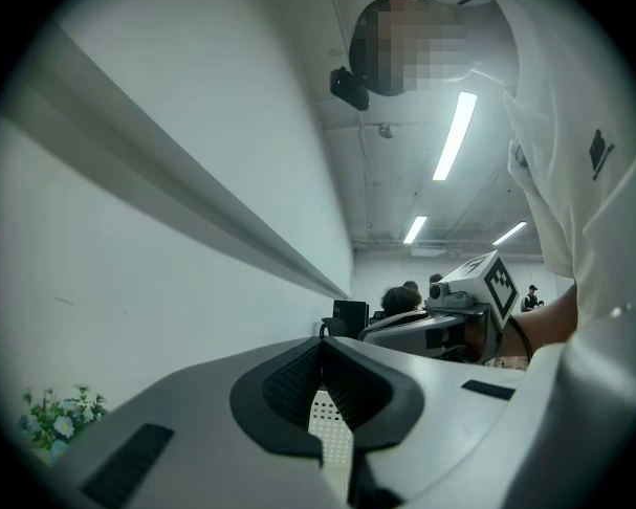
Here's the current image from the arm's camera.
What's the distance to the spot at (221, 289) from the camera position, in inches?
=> 24.1 inches
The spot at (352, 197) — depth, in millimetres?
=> 3168 millimetres
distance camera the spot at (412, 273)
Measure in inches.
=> 183.2 inches
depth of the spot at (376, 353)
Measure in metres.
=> 0.077 metres
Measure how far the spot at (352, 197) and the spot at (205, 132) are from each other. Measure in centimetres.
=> 312.2 centimetres
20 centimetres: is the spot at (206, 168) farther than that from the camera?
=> Yes
